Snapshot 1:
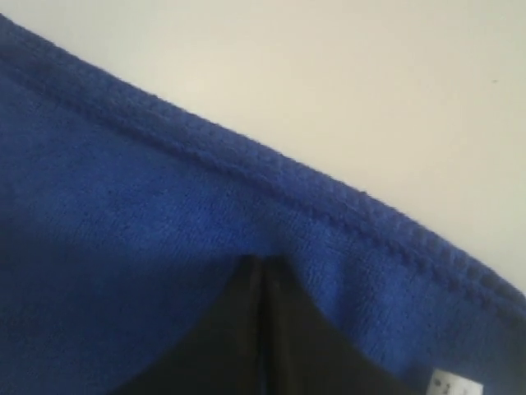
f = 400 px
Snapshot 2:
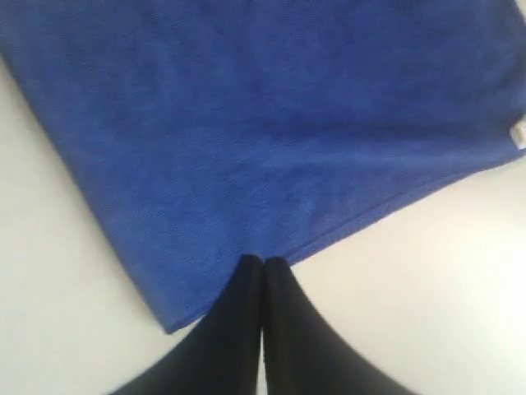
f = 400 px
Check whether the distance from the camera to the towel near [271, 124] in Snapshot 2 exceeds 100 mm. yep
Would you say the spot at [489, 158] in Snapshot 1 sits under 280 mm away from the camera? yep
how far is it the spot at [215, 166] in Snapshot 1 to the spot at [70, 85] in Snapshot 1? The spot at [70, 85] in Snapshot 1 lies at a distance from the spot at [215, 166] in Snapshot 1 of about 50 mm.
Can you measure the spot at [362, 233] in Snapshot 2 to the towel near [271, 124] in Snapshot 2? The distance of the spot at [362, 233] in Snapshot 2 from the towel near [271, 124] in Snapshot 2 is about 100 mm.
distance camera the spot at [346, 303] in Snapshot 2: Seen from the camera, the spot at [346, 303] in Snapshot 2 lies at a depth of 283 mm.
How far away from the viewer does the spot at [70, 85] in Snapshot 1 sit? From the look of it, the spot at [70, 85] in Snapshot 1 is 121 mm from the camera.
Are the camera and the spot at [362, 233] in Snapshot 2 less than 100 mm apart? nope
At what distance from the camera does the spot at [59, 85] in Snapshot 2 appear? The distance between the lens and the spot at [59, 85] in Snapshot 2 is 246 mm.
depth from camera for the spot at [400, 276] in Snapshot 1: The distance between the camera and the spot at [400, 276] in Snapshot 1 comes out to 113 mm.
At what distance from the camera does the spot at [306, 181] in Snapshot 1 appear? The photo places the spot at [306, 181] in Snapshot 1 at a depth of 117 mm.
